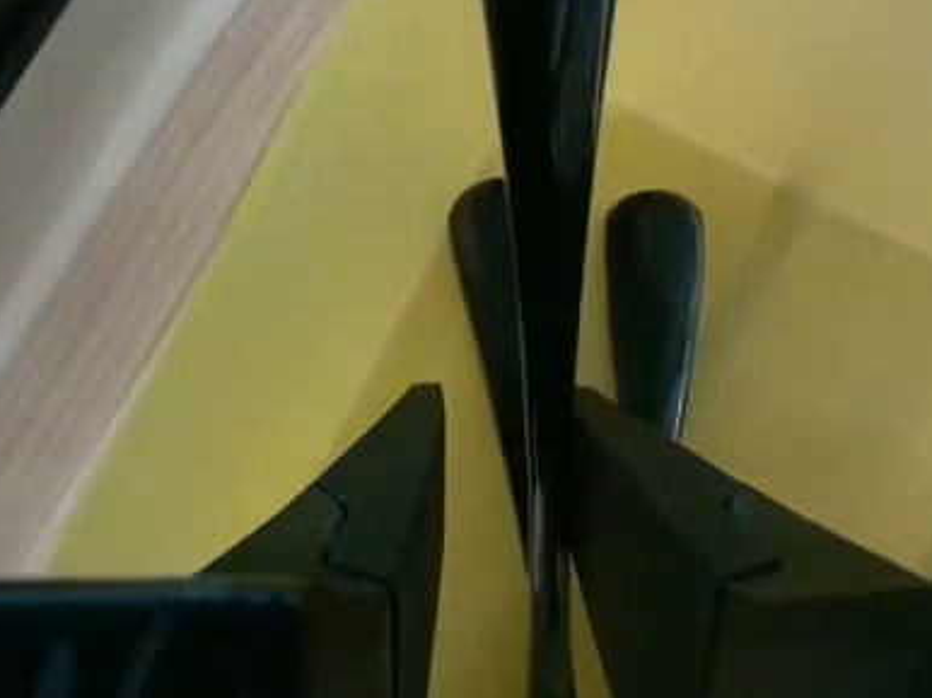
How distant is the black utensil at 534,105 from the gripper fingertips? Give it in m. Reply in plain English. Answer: The distance from the fingertips to the black utensil at 534,105 is 0.046 metres.
